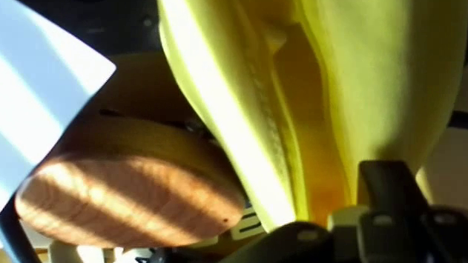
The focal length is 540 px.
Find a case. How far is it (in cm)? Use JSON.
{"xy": [370, 8], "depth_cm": 14.3}
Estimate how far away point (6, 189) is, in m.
0.152
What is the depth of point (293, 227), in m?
0.120
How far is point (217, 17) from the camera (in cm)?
13.4
